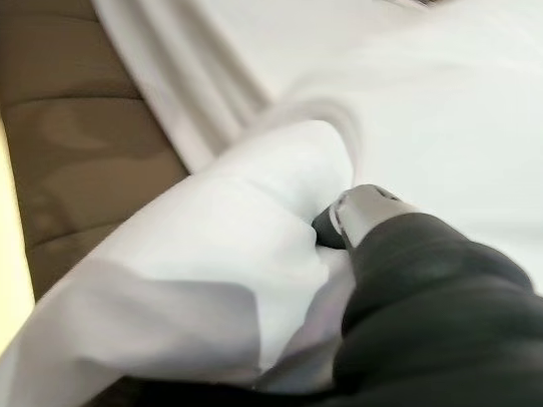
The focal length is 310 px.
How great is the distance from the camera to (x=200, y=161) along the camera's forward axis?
0.364m

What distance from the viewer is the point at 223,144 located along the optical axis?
1.106ft

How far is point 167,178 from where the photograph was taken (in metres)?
0.367

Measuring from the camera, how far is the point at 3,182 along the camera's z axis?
1.635 feet
